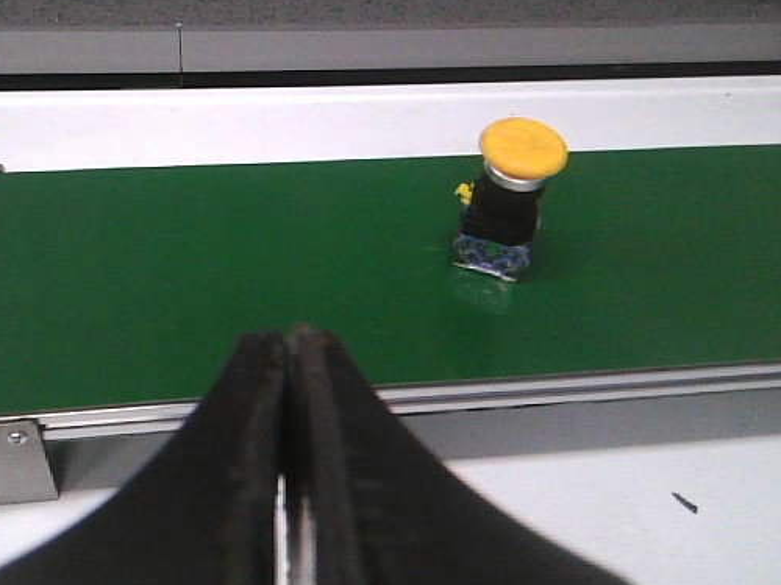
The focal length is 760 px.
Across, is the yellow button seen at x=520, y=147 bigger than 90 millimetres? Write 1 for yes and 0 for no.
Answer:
0
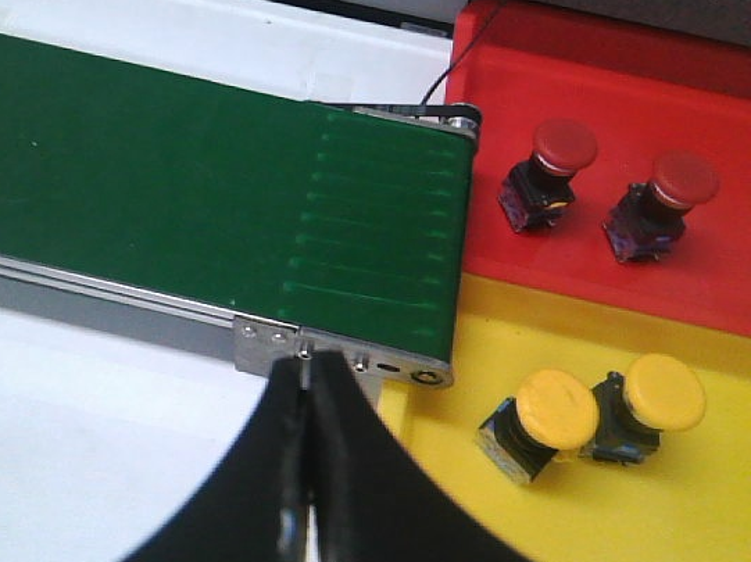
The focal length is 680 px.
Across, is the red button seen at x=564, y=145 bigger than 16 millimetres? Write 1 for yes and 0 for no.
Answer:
1
